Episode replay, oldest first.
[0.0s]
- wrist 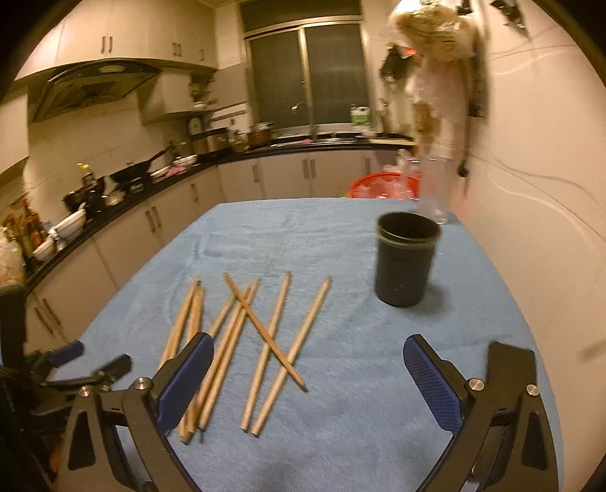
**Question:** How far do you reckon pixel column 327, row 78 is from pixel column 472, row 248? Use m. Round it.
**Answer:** 2.0

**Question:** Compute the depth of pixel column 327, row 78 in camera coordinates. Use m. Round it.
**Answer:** 1.6

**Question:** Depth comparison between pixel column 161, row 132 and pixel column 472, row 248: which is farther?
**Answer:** pixel column 161, row 132

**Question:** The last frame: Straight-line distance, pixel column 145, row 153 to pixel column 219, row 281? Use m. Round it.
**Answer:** 1.8

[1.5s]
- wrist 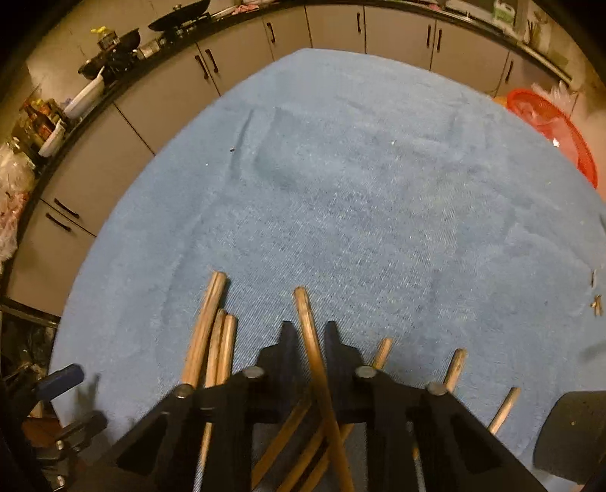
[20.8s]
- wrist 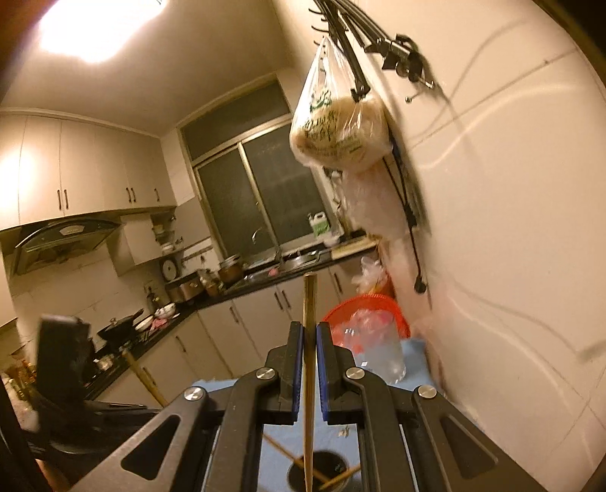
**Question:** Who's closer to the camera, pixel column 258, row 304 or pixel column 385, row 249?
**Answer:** pixel column 385, row 249

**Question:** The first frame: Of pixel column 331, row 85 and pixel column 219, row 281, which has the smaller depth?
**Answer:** pixel column 219, row 281

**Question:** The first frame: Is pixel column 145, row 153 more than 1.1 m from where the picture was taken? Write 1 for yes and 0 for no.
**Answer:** 1

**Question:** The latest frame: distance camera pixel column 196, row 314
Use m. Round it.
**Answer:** 1.6

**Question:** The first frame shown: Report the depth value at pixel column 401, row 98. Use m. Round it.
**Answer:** 1.3

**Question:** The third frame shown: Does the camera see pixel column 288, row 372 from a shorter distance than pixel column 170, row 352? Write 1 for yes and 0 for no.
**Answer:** 1

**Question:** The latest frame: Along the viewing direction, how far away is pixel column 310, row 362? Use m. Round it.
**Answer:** 0.1

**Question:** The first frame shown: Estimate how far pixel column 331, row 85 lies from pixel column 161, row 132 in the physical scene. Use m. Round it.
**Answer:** 1.5

